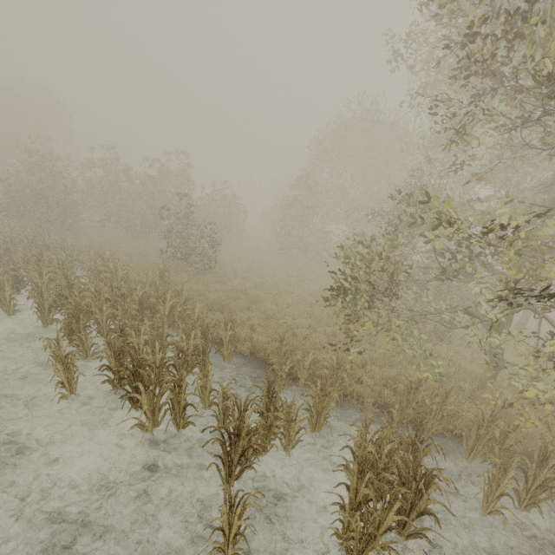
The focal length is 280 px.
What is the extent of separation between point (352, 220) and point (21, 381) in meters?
19.0

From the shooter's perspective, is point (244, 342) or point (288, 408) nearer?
point (288, 408)

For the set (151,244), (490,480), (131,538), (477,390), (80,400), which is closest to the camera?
(131,538)

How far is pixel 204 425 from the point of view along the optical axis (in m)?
6.75

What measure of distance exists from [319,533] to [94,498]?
407 cm

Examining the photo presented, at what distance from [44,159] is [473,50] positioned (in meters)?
29.7

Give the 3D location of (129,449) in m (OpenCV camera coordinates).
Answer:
(-3.20, 3.72, 6.00)

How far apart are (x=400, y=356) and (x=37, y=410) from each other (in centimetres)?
1043

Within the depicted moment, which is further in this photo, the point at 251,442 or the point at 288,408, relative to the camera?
the point at 288,408

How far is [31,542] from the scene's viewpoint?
4.31 meters

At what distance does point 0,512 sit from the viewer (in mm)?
4637

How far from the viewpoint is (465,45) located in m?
4.07

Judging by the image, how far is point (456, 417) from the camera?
790 centimetres

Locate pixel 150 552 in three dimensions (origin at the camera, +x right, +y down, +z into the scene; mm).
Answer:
(-1994, 4321, 4355)

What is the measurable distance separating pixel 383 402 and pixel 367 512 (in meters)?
4.12

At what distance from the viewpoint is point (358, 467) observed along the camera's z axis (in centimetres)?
480

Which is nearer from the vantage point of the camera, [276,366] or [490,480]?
[490,480]

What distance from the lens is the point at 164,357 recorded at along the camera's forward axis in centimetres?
730

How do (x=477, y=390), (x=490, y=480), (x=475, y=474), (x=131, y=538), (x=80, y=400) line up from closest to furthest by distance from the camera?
(x=131, y=538), (x=490, y=480), (x=475, y=474), (x=80, y=400), (x=477, y=390)

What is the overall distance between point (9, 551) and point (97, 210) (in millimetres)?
24257

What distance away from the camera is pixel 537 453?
5309 millimetres

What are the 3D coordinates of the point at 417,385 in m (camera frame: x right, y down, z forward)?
(3.46, 2.67, 6.85)

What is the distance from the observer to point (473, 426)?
6.23 m
